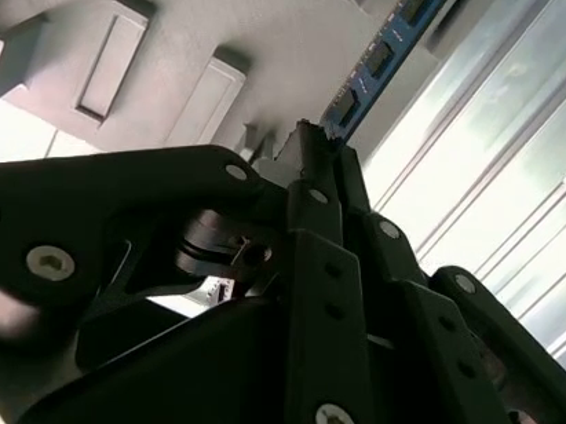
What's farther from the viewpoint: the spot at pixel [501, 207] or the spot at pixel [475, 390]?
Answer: The spot at pixel [501, 207].
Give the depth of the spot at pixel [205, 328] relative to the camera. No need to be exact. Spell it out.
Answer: Eight centimetres.
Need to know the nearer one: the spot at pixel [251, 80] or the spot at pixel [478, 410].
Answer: The spot at pixel [478, 410].
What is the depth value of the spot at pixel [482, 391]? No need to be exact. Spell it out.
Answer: Eight centimetres.
